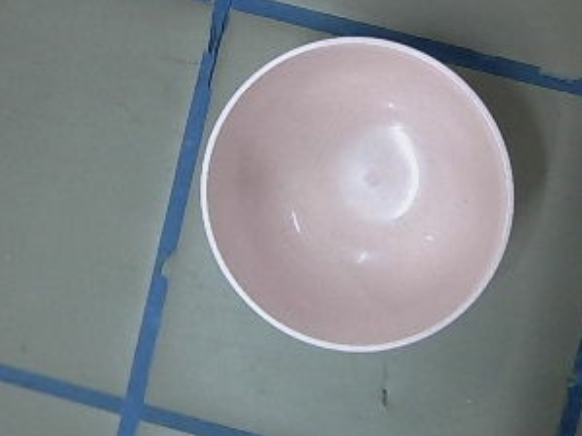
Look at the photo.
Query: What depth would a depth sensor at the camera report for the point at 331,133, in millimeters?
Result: 486 millimetres
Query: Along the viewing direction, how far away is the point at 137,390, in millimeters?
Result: 546 millimetres
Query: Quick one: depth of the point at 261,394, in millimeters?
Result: 530 millimetres
